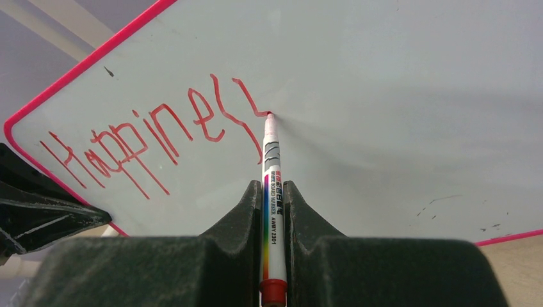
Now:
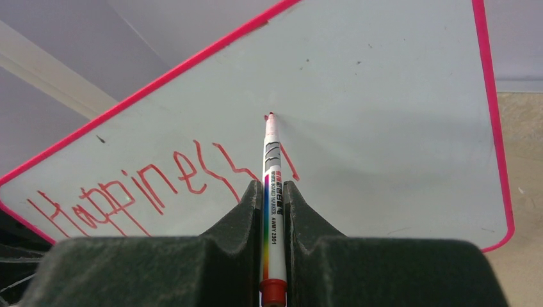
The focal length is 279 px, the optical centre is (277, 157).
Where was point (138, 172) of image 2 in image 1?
[150, 113]
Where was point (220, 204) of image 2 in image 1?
[240, 154]
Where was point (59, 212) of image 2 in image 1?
[72, 157]
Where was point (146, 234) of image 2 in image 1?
[161, 187]
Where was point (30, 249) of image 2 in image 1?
[45, 195]
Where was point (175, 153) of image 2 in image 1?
[190, 91]
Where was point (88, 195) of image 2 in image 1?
[99, 139]
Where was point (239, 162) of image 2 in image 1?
[262, 103]
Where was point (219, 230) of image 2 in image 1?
on the gripper
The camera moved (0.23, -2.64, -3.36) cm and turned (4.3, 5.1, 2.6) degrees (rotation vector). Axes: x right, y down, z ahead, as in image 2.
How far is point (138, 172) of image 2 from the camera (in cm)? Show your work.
Same point in image 1: (150, 113)
Lens distortion: small
Corrected for the turn = (150, 113) rotated by (-4.3, -5.1, -2.6) degrees = (118, 139)
Disparity in y = 139 - 172 = -33 px
Pixels from centre = 139 - 157 = -18 px
Depth = (focal length * move down - pixels from centre * move ahead) / disparity = (279 * (-2.64) - (-18) * (-3.36)) / (-33) = (-736.56 - 60.48) / (-33) = -797.04 / (-33) = 24.2 cm
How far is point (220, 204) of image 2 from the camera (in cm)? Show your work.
Same point in image 1: (240, 154)
Lens distortion: small
Corrected for the turn = (240, 154) rotated by (-4.3, -5.1, -2.6) degrees = (215, 177)
Disparity in y = 177 - 204 = -27 px
Pixels from centre = 177 - 157 = 20 px
Depth = (focal length * move down - pixels from centre * move ahead) / disparity = (279 * (-2.64) - 20 * (-3.36)) / (-27) = (-736.56 - (-67.2)) / (-27) = -669.36 / (-27) = 24.8 cm
